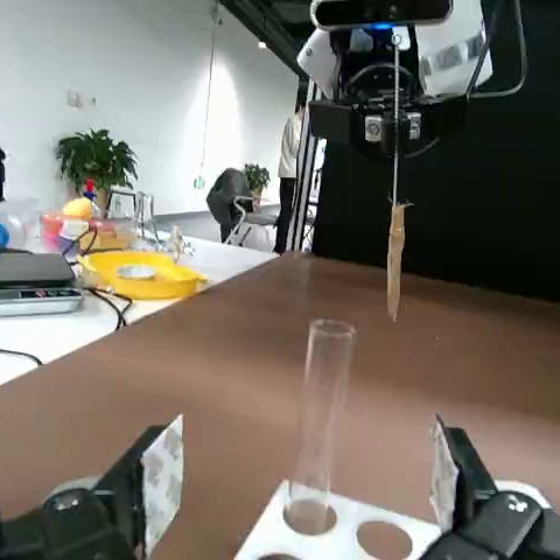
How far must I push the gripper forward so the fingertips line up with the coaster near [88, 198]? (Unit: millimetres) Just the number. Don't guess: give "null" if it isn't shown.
null
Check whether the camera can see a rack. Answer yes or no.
Yes.
